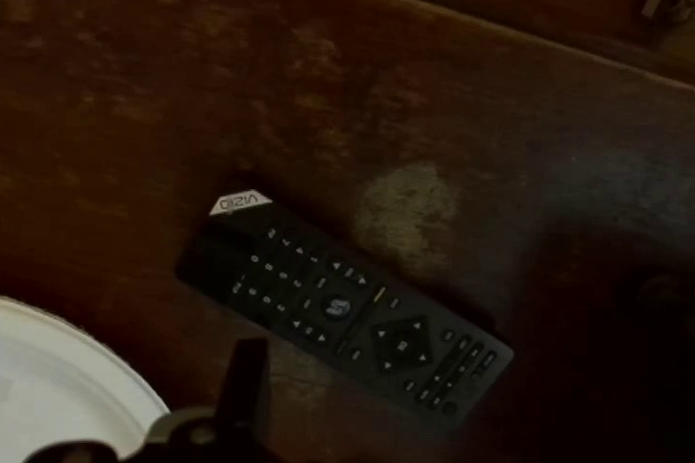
Q: is the black VIZIO remote thinner than 0.89 in across
True or false?
A: False.
Q: What would the black VIZIO remote measure tip to tip in inches?
A: End to end, the black VIZIO remote spans about 6.3 in.
